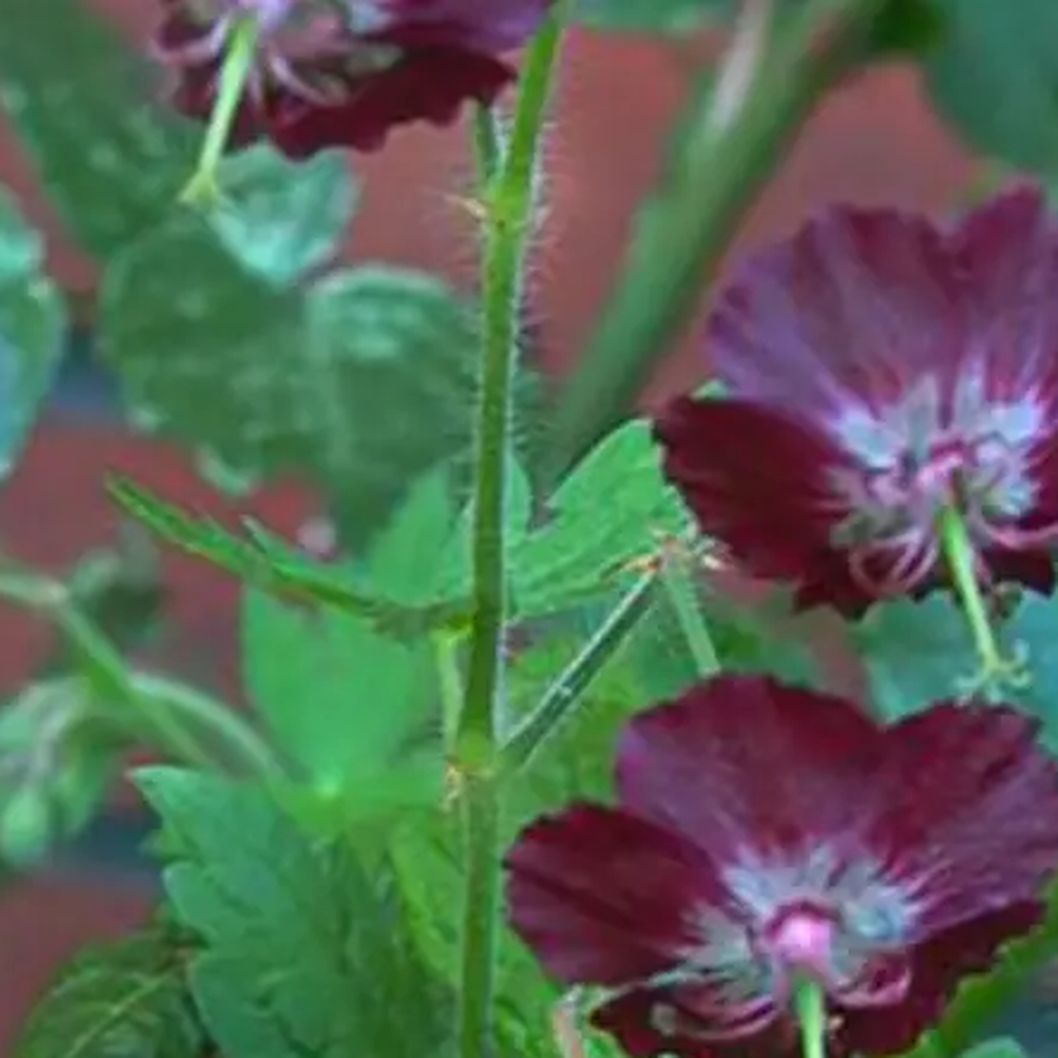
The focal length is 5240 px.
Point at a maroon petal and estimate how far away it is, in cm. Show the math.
Position in the image: (751, 766)
Edge pixels: (618, 766), (878, 766)
Apparent size = 878 - 618 = 260 px
True size ≈ 1.2 cm
Distance = focal length · true size / apparent size = 5240 · 1.2 / 260 = 24.2 cm
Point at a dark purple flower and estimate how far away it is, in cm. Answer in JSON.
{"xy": [792, 870], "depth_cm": 23.5}
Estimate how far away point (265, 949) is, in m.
0.26
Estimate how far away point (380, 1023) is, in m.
0.26
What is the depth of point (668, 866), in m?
0.23
